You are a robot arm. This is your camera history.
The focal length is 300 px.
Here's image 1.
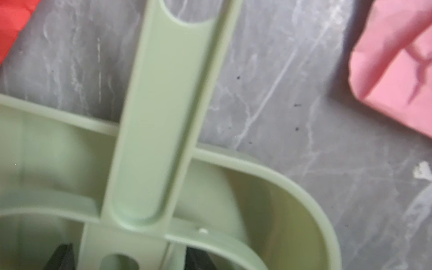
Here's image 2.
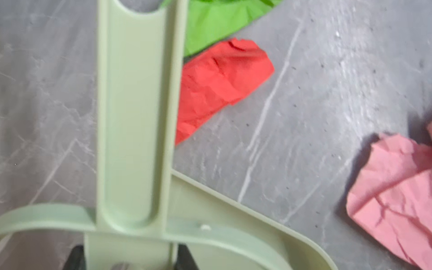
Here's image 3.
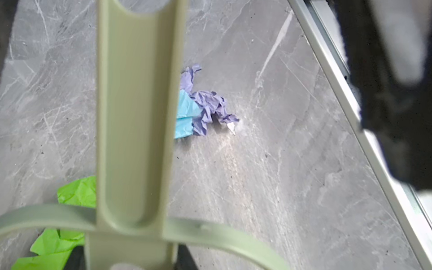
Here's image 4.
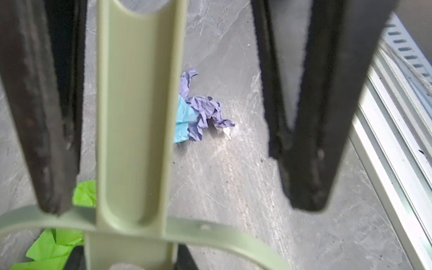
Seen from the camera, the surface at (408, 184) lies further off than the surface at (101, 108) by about 289 millimetres.
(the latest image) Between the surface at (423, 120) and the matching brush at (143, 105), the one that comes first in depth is the matching brush at (143, 105).
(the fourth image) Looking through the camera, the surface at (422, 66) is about 420 millimetres away.
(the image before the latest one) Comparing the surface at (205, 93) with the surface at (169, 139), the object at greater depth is the surface at (205, 93).
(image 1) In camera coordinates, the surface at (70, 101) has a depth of 90 millimetres.
